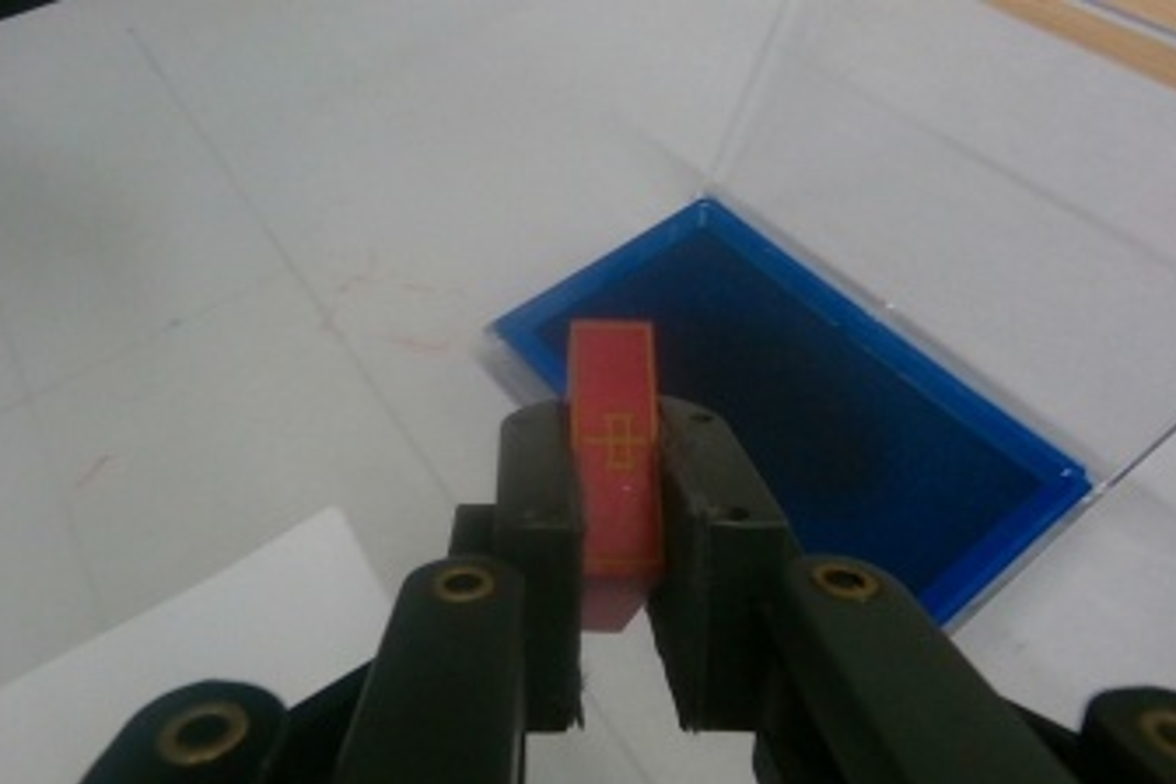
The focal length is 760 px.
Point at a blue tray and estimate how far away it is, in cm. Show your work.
Position in the image: (918, 481)
Opposite edges: (595, 266), (1006, 563)
Size in the image = √((1006 - 595)² + (563 - 266)²) = 507 px
Physical size ≈ 13.0 cm
Depth = focal length · physical size / size in the image = 760 · 13.0 / 507 = 19.5 cm
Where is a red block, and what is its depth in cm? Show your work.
Position in the image: (614, 376)
Opposite edges: (610, 322), (621, 626)
Size in the image = √((621 - 610)² + (626 - 322)²) = 304 px
Physical size ≈ 4.2 cm
Depth = focal length · physical size / size in the image = 760 · 4.2 / 304 = 10.5 cm
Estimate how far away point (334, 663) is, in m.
0.18
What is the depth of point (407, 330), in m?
0.24
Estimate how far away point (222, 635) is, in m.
0.19
